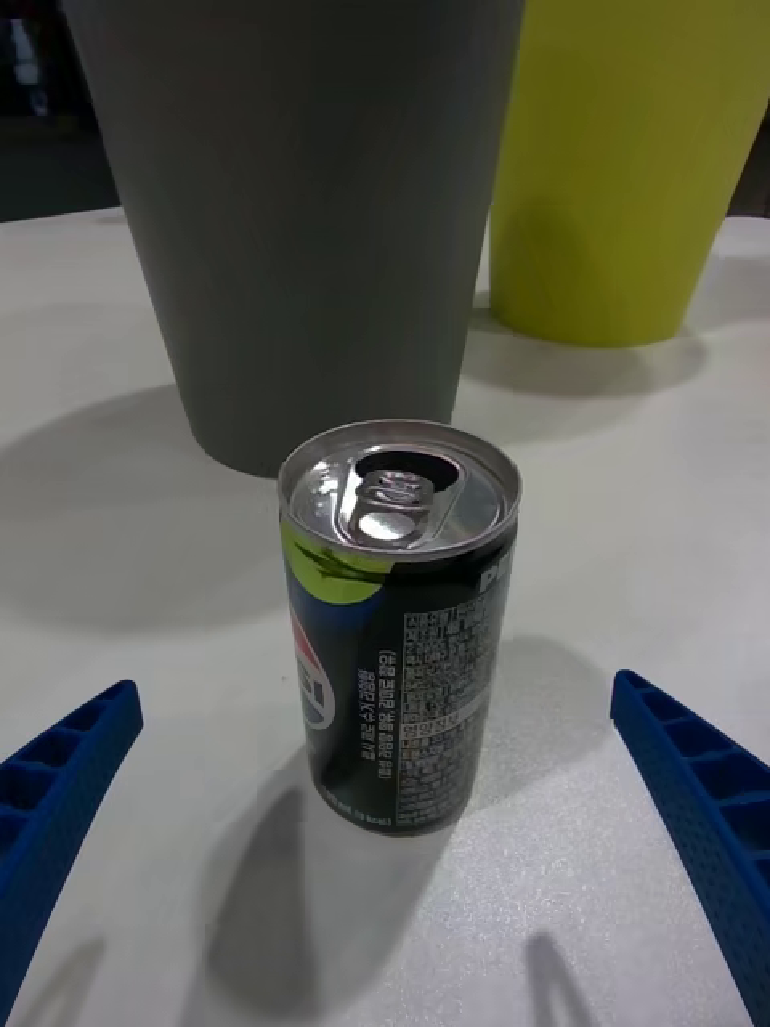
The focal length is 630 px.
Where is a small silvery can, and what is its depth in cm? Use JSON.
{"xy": [400, 628], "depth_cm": 12.7}
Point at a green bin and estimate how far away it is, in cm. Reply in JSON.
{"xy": [626, 161], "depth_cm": 38.8}
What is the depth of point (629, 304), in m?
0.451
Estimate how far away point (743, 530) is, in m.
0.293
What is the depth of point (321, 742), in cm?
16.4
